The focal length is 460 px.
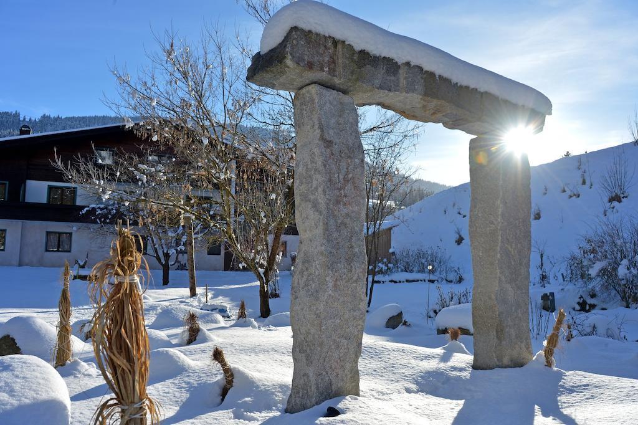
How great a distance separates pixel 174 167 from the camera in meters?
10.9

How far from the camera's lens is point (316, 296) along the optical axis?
3375 mm

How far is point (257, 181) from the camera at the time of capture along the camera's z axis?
10555 mm

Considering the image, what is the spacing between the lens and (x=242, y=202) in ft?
29.8

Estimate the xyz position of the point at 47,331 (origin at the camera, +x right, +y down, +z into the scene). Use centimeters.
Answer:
(-301, 132, 507)

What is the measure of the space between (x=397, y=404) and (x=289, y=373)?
1.21 metres

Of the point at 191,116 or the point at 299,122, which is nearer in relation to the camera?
the point at 299,122

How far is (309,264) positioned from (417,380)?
1.83 m

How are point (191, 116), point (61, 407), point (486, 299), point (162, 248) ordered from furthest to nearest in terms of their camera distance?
1. point (162, 248)
2. point (191, 116)
3. point (486, 299)
4. point (61, 407)

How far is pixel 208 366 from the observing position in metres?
4.39

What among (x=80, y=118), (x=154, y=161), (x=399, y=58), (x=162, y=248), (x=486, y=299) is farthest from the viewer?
(x=80, y=118)

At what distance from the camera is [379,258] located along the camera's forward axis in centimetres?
1920

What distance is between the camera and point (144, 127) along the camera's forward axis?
957cm

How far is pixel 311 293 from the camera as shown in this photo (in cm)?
339

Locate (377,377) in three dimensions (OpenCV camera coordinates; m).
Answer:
(0.57, 1.60, 4.42)

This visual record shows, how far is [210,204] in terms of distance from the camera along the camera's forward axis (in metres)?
10.8

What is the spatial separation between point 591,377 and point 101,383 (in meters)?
4.57

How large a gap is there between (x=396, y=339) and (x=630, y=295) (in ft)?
17.3

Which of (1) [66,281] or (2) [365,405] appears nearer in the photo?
(2) [365,405]

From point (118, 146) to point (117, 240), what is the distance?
1882 centimetres

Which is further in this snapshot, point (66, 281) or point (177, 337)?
point (177, 337)

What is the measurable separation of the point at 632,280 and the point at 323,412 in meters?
8.37

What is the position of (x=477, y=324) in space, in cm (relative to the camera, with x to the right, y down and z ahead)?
(164, 116, 472)
